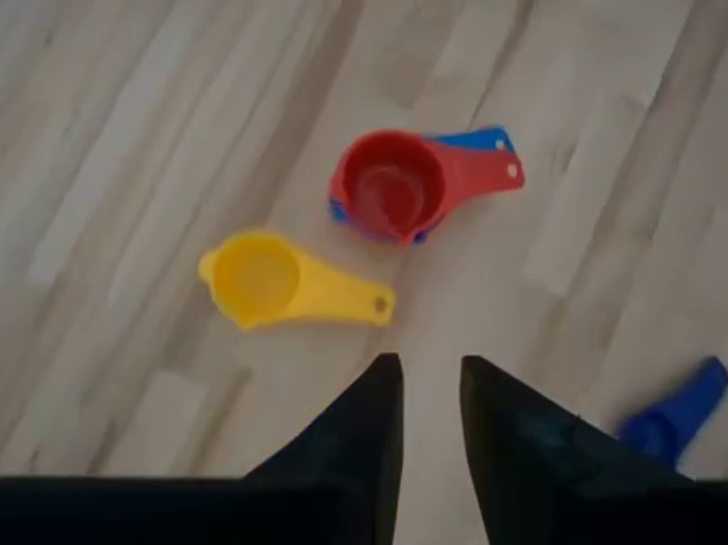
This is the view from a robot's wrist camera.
the red plastic cup at 411,175 size along longest axis (cm): 14.1
estimated width of the red plastic cup at 411,175 (cm): 6.4
depth at the yellow cup at 271,282 (cm): 38.2
